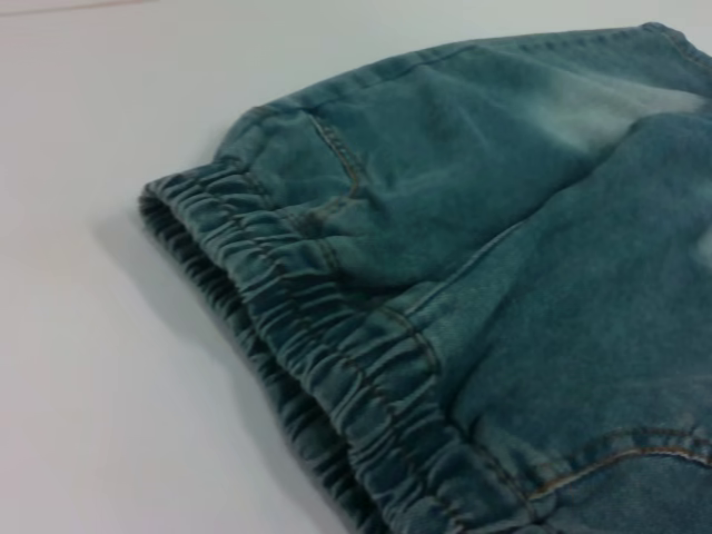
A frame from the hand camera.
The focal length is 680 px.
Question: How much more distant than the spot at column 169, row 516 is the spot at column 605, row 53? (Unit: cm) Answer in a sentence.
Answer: The distance from the camera to the spot at column 605, row 53 exceeds that to the spot at column 169, row 516 by 29.5 cm.

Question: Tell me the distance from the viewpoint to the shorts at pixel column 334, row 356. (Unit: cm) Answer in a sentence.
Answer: The distance from the camera to the shorts at pixel column 334, row 356 comes out to 26.8 cm.

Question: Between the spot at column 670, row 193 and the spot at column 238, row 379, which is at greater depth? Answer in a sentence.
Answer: Looking at the spot at column 670, row 193 and the spot at column 238, row 379, the one further back is the spot at column 670, row 193.

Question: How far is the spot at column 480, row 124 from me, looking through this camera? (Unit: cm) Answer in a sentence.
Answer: The depth of the spot at column 480, row 124 is 41.5 cm.

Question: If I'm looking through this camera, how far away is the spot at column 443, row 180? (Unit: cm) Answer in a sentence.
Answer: The distance from the camera to the spot at column 443, row 180 is 36.7 cm.

